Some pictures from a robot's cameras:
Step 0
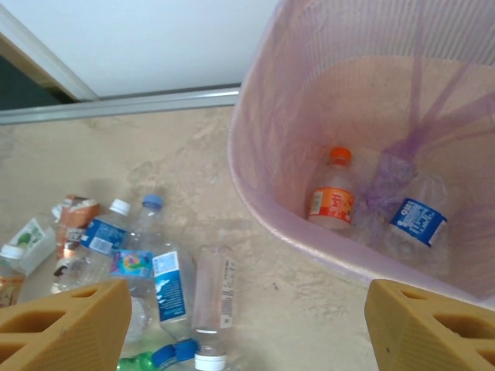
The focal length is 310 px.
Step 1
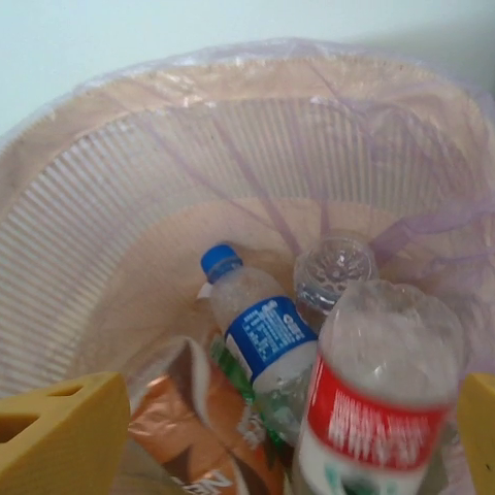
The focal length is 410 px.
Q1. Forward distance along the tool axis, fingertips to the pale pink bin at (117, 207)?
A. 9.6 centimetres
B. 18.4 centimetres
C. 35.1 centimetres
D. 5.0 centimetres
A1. B.

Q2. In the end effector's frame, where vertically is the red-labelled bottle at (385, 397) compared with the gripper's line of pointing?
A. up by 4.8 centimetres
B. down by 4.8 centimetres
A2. B.

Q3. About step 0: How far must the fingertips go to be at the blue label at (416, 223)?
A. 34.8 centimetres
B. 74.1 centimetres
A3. A.

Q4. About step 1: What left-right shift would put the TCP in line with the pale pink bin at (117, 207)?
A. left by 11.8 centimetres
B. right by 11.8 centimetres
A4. A.

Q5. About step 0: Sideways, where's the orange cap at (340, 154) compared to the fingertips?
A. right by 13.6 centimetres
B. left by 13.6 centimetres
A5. A.

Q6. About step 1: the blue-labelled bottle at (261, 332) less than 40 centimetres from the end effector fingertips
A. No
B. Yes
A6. B.

